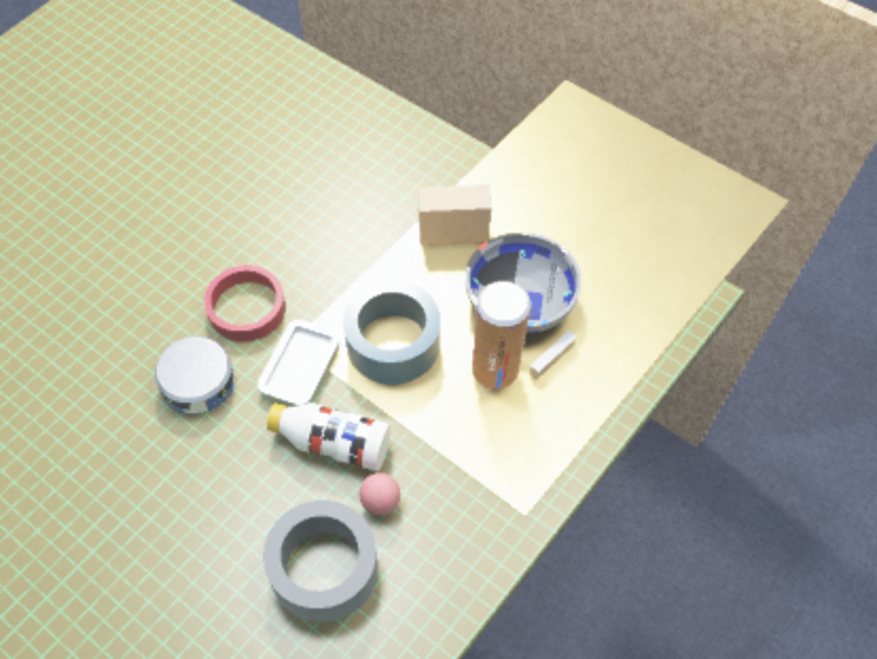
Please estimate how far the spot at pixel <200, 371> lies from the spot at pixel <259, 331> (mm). 88 mm
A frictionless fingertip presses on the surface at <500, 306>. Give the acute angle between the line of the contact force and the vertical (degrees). 1 degree
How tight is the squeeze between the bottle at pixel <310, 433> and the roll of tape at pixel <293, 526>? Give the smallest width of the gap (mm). 55 mm
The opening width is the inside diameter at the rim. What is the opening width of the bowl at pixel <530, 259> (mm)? 121 mm
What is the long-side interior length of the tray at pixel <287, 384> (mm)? 85 mm
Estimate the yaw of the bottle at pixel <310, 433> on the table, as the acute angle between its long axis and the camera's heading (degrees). 75 degrees
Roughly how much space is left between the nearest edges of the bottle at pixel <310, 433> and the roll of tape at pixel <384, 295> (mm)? 60 mm
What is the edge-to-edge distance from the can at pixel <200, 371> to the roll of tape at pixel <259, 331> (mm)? 21 mm
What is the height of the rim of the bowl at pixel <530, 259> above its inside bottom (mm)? 39 mm
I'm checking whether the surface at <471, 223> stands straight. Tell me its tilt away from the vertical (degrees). 0 degrees
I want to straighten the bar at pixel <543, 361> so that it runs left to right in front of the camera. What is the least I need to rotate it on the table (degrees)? 45 degrees
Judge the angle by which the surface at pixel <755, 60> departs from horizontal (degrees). 90 degrees
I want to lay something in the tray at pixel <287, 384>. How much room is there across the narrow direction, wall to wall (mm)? 47 mm
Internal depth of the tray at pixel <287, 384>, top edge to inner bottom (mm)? 9 mm
